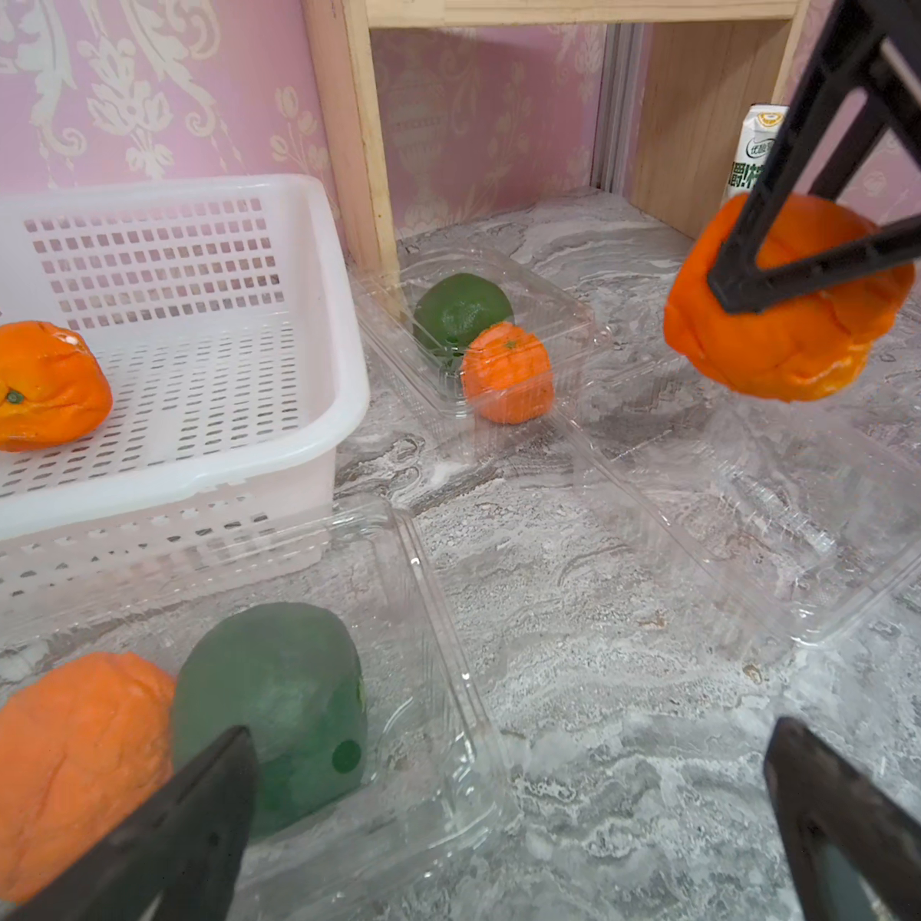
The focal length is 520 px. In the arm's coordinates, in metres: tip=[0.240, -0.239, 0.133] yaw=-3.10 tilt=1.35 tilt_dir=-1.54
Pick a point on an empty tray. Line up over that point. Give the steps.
Empty tray: at (820, 512)
Spot straight below the gripper: (503, 914)
Error right in the image ≈ 0.188 m
Error up in the image ≈ 0.174 m
Image right, in the arm's axes = (cos(yaw), sin(yaw)) = (cos(-3.10), sin(-3.10)) = (-0.999, -0.042)
Image up, in the arm's axes = (-sin(yaw), cos(yaw)) = (0.042, -0.999)
Move = error right * image right + error up * image up = 0.188 * (-0.999, -0.042) + 0.174 * (0.042, -0.999) = (-0.181, -0.182) m
New position = tip + move = (0.240, -0.239) + (-0.181, -0.182) = (0.059, -0.421) m
Distance to move = sqrt((-0.181)^2 + (-0.182)^2) = 0.257 m
Lined up already (within 0.02 m)? 0.257 >= 0.02, so no
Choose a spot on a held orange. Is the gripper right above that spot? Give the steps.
Held orange: at (790, 343)
Spot straight below the gripper: (503, 914)
Error right in the image ≈ 0.091 m
Error up in the image ≈ 0.110 m
Image right, in the arm's axes = (cos(yaw), sin(yaw)) = (cos(-3.10), sin(-3.10)) = (-0.999, -0.042)
Image up, in the arm's axes = (-sin(yaw), cos(yaw)) = (0.042, -0.999)
Move = error right * image right + error up * image up = 0.091 * (-0.999, -0.042) + 0.110 * (0.042, -0.999) = (-0.086, -0.114) m
New position = tip + move = (0.240, -0.239) + (-0.086, -0.114) = (0.154, -0.353) m
Distance to move = sqrt((-0.086)^2 + (-0.114)^2) = 0.143 m
Lined up (within 0.02 m)? 0.143 >= 0.02, so no
